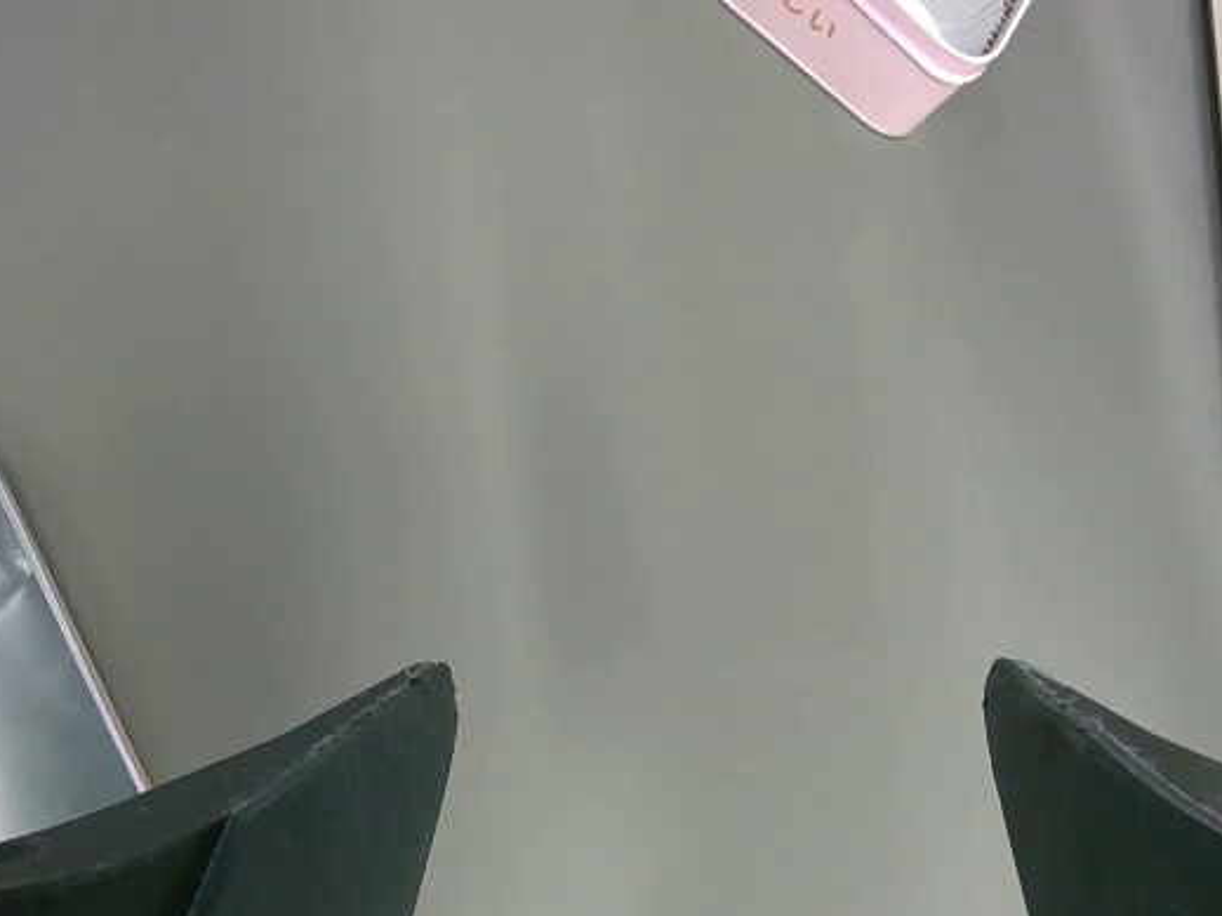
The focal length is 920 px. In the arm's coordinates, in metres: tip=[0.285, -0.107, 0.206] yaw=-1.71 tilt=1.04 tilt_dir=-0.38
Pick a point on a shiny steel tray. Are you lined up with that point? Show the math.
Shiny steel tray: at (36, 747)
Spot straight below the gripper: (529, 683)
Offset right in the picture ≈ -0.147 m
Offset up in the picture ≈ -0.019 m
Picture right, in the arm's axes = (cos(yaw), sin(yaw)) = (cos(-1.71), sin(-1.71)) = (-0.139, -0.990)
Picture up, in the arm's axes = (-sin(yaw), cos(yaw)) = (0.990, -0.139)
Move = offset right × picture right + offset up × picture up = -0.147 × (-0.139, -0.990) + (-0.019) × (0.990, -0.139) = (0.002, 0.148) m
Goal = tip + move = (0.285, -0.107) + (0.002, 0.148) = (0.287, 0.041) m
Distance to move = √(0.002² + 0.148²) = 0.148 m
Lined up (within 0.02 m)? 0.148 ≥ 0.02, so no
